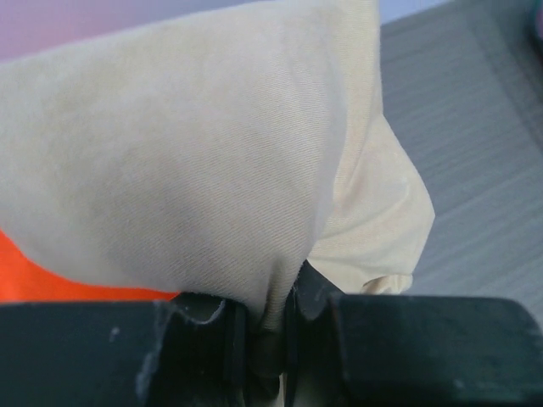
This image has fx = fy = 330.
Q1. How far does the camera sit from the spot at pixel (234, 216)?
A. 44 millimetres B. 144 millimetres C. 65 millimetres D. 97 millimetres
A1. D

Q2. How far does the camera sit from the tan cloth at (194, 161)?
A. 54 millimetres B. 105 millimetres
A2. B

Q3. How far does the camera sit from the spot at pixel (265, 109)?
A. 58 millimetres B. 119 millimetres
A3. B

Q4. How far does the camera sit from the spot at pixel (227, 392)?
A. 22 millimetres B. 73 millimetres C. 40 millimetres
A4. B

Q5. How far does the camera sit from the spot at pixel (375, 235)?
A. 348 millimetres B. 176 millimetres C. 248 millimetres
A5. B

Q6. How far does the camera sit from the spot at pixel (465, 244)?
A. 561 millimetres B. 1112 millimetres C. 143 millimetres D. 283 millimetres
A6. D

